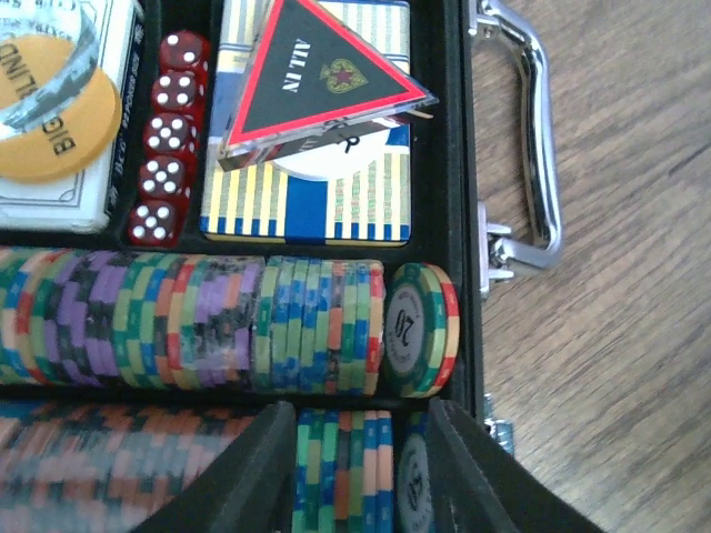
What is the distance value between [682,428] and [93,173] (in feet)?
0.716

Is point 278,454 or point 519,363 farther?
point 519,363

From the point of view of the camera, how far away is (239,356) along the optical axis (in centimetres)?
11.1

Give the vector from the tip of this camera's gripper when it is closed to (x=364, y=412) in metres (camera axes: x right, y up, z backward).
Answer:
(0.001, -0.004, -0.024)

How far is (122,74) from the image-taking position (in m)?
0.148

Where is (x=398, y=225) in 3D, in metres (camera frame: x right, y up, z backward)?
(0.012, 0.014, -0.137)

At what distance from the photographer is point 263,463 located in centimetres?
6.8

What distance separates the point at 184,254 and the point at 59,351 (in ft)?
0.129

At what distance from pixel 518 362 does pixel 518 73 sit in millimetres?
120

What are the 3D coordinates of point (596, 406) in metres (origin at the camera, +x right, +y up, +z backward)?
(0.084, -0.049, -0.153)

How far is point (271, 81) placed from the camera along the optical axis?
0.428 feet

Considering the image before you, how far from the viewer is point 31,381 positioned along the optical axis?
0.116m

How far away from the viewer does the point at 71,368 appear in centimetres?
11.2

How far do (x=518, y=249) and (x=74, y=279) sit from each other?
129mm

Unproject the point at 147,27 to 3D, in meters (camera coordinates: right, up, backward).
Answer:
(-0.079, 0.090, -0.159)

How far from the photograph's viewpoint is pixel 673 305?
6.41 inches

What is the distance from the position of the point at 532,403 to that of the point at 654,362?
1.94 inches

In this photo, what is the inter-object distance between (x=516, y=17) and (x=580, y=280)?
10.4 centimetres

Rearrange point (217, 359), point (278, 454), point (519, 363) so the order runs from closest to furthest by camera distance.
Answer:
1. point (278, 454)
2. point (217, 359)
3. point (519, 363)

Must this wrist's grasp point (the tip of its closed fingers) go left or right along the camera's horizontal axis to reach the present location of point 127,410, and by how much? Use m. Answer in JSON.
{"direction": "left", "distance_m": 0.063}

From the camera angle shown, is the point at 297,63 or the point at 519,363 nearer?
the point at 297,63

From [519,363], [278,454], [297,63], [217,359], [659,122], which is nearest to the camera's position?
[278,454]

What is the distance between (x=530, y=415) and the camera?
152mm

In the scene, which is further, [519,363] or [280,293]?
[519,363]

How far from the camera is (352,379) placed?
4.51 inches

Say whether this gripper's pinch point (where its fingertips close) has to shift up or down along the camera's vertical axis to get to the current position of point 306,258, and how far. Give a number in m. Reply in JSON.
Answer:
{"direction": "up", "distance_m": 0.038}

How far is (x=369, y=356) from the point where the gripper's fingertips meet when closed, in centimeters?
2.1
